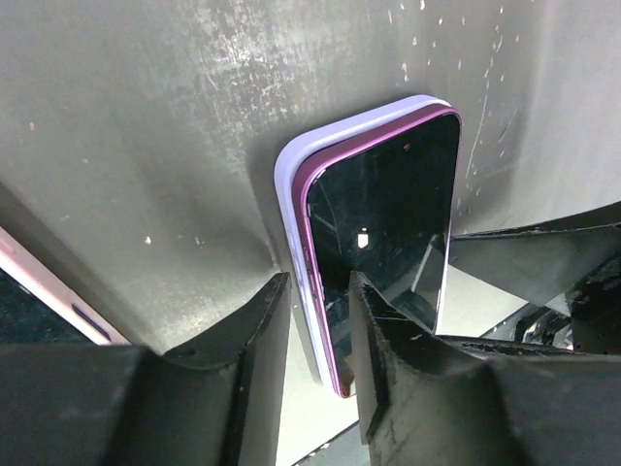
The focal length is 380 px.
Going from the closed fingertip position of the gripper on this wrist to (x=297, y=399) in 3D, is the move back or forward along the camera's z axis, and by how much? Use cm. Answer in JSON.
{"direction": "forward", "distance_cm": 5.8}

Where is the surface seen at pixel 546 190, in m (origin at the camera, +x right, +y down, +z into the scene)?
(0.143, -0.026, 0.232)

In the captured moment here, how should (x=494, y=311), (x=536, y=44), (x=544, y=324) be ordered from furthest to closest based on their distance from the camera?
(x=544, y=324), (x=494, y=311), (x=536, y=44)

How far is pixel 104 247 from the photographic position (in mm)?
115

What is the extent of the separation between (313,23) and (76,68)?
66 mm

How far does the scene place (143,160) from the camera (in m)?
0.11

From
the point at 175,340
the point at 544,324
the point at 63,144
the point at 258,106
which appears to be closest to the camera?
the point at 63,144

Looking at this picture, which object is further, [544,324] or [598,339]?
[544,324]

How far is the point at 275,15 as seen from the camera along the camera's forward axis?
0.352ft

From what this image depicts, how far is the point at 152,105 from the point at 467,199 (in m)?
0.15

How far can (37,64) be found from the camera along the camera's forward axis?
0.09 meters

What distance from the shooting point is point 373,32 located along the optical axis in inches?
4.92

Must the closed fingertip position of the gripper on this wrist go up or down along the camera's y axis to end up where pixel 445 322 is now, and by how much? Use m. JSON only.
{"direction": "down", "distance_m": 0.040}

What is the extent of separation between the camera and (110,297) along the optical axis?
0.12 m

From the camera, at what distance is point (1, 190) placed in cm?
9.5

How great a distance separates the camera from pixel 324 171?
0.12 meters

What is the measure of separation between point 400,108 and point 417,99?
0.01m

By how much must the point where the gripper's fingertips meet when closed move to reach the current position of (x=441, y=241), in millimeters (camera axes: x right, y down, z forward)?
(57, -16, 26)

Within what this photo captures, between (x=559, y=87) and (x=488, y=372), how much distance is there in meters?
0.21

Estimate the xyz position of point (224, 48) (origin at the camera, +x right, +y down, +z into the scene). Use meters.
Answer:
(-0.025, -0.052, 0.105)

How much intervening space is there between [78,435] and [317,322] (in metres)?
0.13

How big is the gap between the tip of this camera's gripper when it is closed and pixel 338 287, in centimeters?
0.8

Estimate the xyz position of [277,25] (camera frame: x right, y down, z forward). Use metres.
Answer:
(-0.011, -0.060, 0.109)

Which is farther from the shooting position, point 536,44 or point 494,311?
point 494,311

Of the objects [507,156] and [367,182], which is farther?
[507,156]

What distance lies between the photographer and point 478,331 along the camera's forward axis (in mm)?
285

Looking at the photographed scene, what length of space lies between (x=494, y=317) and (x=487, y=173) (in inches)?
5.58
